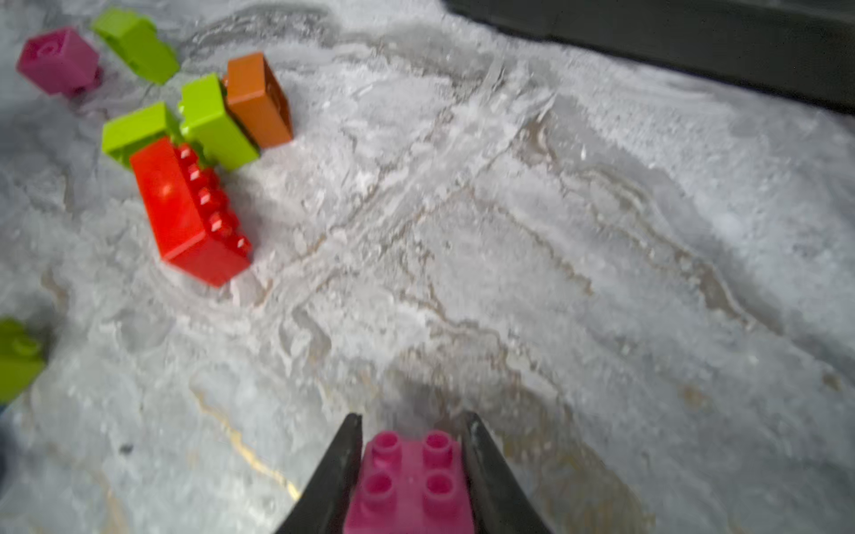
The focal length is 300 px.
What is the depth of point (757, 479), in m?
0.10
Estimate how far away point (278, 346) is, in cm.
13.0
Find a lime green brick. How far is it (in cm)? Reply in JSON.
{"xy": [126, 30], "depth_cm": 18.4}
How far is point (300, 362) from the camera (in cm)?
12.7
